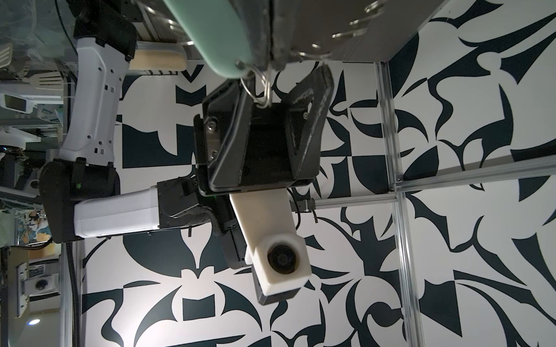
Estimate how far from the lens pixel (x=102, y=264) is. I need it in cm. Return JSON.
{"value_cm": 61.0}
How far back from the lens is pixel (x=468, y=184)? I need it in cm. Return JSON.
{"value_cm": 55.3}
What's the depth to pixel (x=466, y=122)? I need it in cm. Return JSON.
{"value_cm": 56.0}
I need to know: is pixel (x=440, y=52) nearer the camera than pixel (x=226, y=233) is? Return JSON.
{"value": false}
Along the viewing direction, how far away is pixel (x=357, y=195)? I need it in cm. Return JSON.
{"value_cm": 76.9}
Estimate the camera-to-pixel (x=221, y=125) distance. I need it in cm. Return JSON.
{"value_cm": 16.0}
